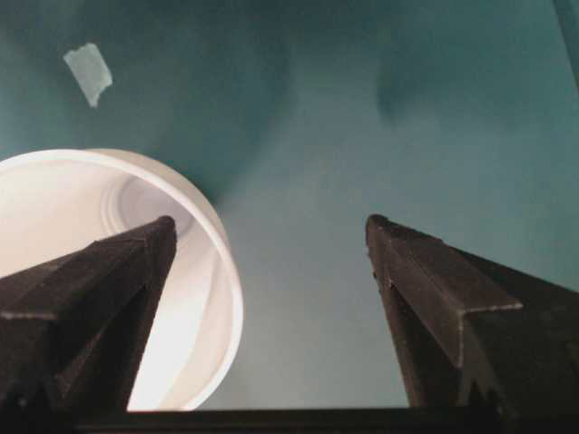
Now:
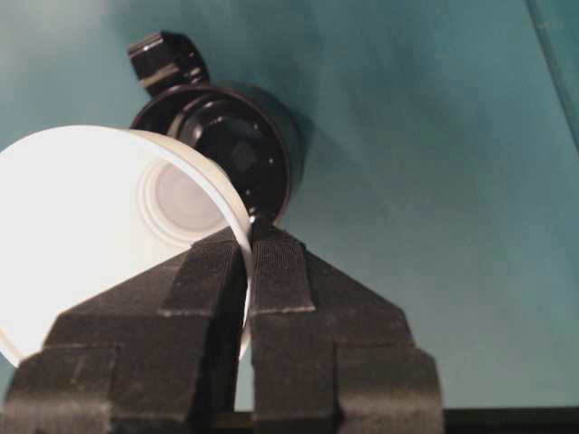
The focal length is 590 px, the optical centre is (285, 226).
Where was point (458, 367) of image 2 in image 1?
[324, 179]
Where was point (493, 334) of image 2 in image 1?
[372, 123]
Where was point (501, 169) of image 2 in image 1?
out of view
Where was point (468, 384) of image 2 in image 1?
[340, 205]
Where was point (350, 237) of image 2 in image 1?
out of view
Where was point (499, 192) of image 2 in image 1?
out of view
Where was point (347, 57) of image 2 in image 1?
out of view
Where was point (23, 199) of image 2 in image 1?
out of view
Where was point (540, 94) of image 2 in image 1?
out of view
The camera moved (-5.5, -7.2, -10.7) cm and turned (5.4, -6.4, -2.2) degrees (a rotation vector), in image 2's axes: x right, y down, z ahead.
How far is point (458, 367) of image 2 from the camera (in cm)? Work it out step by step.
Match in image 1: (324, 179)
Lens distortion: small
With the camera's turn undone = (324, 179) rotated by (-5.4, 6.4, 2.2) degrees = (392, 237)
Shift in y = 237 − 367 = -130 px
Pixels from centre = 237 − 226 = 11 px
Depth = (focal length × move down − pixels from centre × move ahead) ÷ shift = (590 × (-7.2) − 11 × (-10.7)) ÷ (-130) = (-4248 − (-117.7)) ÷ (-130) = -4130.3 ÷ (-130) = 31.8 cm
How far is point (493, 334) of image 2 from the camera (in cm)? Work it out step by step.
Match in image 1: (372, 123)
Lens distortion: small
With the camera's turn undone = (372, 123) rotated by (-5.4, 6.4, 2.2) degrees = (442, 183)
Shift in y = 183 − 334 = -151 px
Pixels from centre = 183 − 226 = -43 px
Depth = (focal length × move down − pixels from centre × move ahead) ÷ shift = (590 × (-7.2) − (-43) × (-10.7)) ÷ (-151) = (-4248 − 460.1) ÷ (-151) = -4708.1 ÷ (-151) = 31.2 cm
